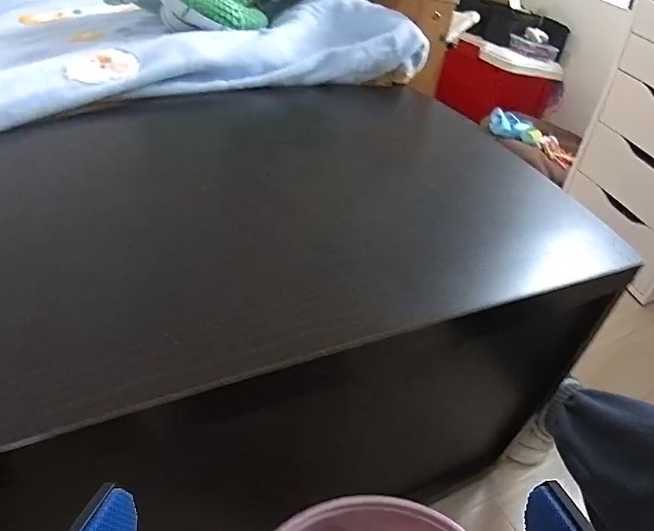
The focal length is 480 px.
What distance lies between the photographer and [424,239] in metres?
0.32

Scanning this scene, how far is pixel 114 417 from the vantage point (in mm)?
188

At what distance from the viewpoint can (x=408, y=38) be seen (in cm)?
57.3

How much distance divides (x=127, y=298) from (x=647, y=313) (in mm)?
1148

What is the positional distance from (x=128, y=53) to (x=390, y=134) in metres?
0.31

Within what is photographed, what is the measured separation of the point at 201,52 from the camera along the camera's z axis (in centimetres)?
50.3

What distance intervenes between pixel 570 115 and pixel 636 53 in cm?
82.1

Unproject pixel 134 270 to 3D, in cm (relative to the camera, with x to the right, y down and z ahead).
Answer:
(-11.0, 0.0, 26.3)

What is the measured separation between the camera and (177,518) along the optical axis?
1.003 ft

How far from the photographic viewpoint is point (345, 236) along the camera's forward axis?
313 mm

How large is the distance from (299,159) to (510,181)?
0.19m

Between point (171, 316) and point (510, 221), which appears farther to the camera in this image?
point (510, 221)

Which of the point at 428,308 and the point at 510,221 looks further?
the point at 510,221

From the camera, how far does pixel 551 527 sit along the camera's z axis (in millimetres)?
86

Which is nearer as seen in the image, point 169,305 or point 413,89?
point 169,305

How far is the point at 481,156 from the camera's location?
1.512ft

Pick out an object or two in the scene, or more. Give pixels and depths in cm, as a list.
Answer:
- dark tabletop [208, 250]: 28.5 cm

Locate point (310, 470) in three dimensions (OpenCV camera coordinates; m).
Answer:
(-0.013, 0.157, 0.349)
